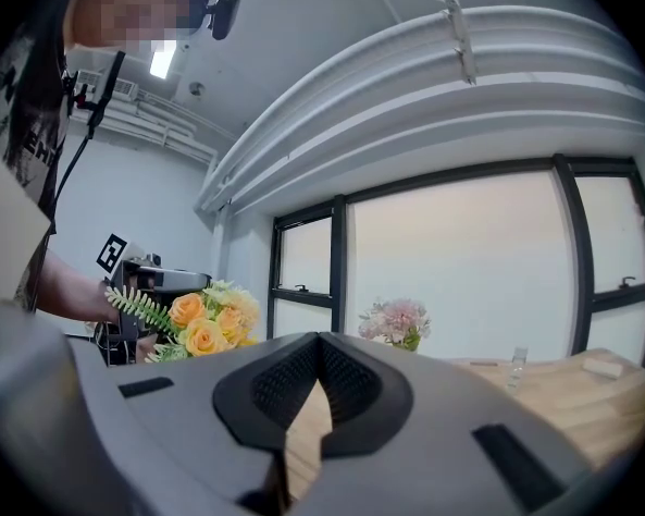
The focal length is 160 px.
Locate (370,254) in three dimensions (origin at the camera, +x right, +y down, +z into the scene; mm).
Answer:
(345, -27, 1162)

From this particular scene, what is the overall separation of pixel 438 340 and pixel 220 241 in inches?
91.59

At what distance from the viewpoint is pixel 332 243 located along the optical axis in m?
1.282

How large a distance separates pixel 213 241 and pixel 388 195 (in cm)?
206.0

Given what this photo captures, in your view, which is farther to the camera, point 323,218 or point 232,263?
point 232,263

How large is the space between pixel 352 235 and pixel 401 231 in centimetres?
37.0

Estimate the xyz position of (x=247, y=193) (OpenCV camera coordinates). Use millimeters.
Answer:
(-803, -696, 1593)

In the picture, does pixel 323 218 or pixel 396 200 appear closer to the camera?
pixel 396 200

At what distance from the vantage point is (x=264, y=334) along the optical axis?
5.546ft

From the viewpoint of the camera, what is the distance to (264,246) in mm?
1743

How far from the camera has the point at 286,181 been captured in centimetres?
136.8

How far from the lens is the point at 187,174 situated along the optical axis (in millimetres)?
1639

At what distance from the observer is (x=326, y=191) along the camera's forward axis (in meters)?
1.206

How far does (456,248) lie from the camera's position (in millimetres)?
825

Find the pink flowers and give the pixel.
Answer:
(395, 319)

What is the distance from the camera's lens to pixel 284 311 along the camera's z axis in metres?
1.612

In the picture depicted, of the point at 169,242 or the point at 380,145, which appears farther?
the point at 169,242

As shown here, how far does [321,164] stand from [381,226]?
63.9 cm
